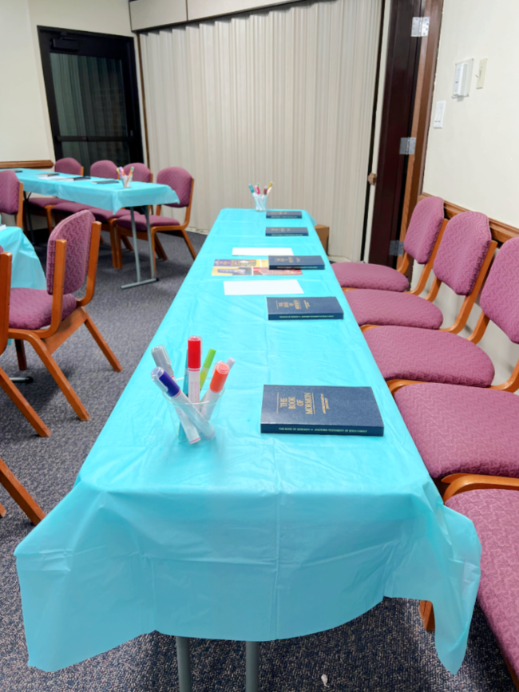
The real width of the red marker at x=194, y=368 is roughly two centimetres.
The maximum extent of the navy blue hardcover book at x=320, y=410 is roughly twenty-two centimetres.
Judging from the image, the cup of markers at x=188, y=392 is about seventeen centimetres long.
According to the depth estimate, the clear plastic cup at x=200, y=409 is one hundred eleven centimetres from the camera.
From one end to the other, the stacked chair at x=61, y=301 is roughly seventy-two centimetres.
